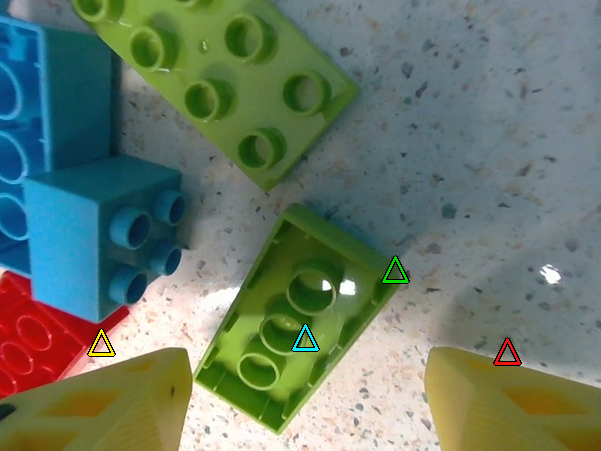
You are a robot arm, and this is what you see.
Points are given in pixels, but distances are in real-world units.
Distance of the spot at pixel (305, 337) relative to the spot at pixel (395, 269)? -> 1.2in
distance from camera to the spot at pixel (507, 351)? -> 3.8in
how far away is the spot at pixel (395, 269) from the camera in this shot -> 3.6in
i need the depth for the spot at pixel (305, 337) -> 3.8in
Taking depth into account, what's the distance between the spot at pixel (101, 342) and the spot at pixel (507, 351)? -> 4.9in
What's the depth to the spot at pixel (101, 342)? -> 4.8in
